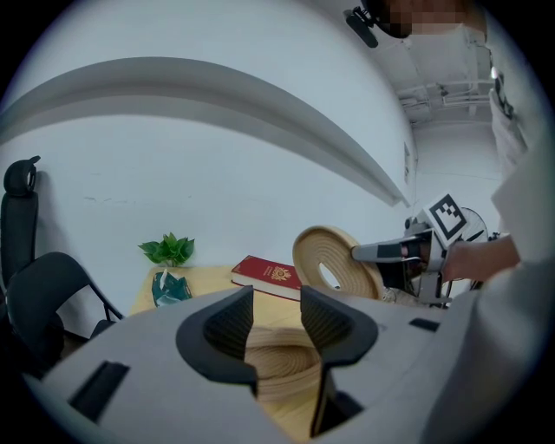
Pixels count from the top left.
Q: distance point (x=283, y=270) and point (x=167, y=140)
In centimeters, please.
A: 69.8 centimeters
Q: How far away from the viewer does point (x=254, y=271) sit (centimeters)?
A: 47.4 centimeters
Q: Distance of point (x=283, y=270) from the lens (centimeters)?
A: 53.1 centimeters
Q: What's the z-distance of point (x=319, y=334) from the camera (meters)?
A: 0.077 meters
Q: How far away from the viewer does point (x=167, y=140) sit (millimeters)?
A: 361 millimeters
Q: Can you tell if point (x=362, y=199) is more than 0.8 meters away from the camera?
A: yep
